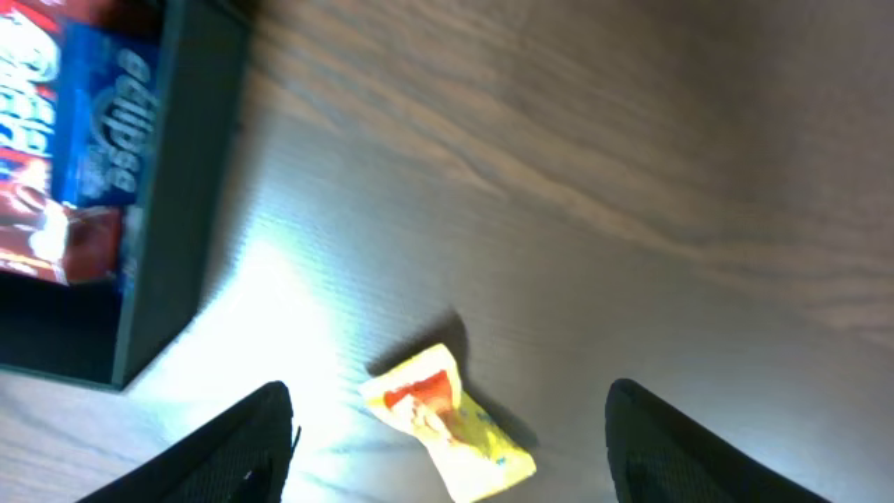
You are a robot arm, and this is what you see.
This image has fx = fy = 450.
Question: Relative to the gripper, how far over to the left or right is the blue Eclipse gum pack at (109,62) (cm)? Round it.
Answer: For the blue Eclipse gum pack at (109,62): 14 centimetres left.

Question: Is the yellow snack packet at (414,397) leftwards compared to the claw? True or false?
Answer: true

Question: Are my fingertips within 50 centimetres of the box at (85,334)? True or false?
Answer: true

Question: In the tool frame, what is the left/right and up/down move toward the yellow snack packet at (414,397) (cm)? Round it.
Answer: To line the gripper up with the yellow snack packet at (414,397) in its own frame, it should move 2 centimetres left and 13 centimetres down.

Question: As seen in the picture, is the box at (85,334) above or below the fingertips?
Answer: In the picture, the box at (85,334) is above the fingertips.

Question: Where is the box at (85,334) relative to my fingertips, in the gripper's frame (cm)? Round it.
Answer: In the tool frame, the offset from the fingertips to the box at (85,334) is 18 centimetres left, 6 centimetres down and 11 centimetres forward.

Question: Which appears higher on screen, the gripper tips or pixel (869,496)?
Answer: The gripper tips are higher in the photo.

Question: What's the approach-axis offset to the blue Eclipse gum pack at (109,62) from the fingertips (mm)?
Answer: 129 millimetres forward.

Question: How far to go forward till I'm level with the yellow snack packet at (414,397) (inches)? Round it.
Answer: 6 inches more.

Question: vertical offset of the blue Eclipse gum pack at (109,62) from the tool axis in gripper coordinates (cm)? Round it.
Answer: The up/down move of the end effector in its own frame that lines it up with the blue Eclipse gum pack at (109,62) is 6 centimetres up.

